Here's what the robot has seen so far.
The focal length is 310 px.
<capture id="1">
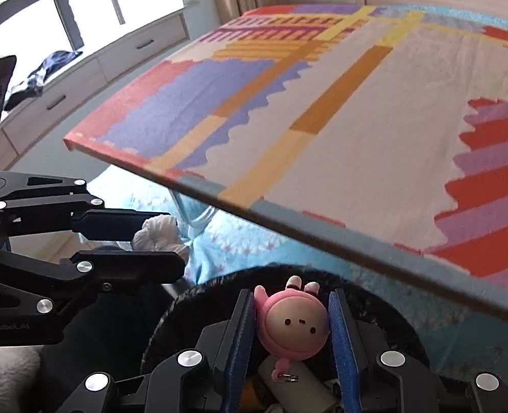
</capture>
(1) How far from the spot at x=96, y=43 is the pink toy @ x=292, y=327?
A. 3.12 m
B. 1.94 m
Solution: B
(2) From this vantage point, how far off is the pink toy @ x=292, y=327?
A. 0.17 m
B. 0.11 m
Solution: B
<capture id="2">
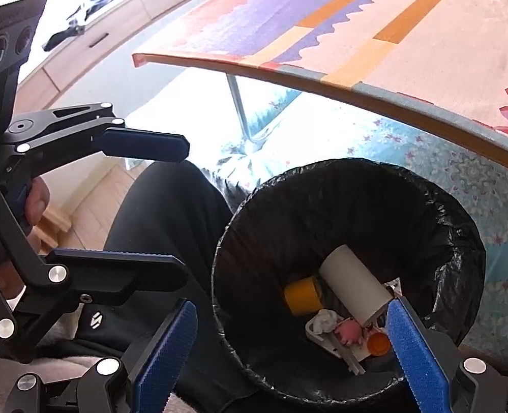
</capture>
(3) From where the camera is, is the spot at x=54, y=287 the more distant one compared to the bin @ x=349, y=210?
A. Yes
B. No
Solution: B
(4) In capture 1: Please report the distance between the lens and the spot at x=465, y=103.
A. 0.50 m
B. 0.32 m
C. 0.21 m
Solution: C
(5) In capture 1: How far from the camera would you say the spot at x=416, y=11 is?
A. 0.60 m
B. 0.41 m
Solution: B
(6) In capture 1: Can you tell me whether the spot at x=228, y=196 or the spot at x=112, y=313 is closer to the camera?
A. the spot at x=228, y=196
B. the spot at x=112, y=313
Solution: A
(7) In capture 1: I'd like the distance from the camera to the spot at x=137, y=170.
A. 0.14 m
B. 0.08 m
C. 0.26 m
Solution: C
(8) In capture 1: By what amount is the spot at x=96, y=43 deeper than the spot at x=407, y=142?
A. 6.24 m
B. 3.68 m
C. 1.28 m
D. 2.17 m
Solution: C
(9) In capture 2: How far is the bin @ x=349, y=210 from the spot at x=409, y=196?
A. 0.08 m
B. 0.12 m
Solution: A
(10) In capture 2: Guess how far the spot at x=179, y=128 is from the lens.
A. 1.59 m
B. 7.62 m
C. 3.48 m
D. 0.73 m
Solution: D
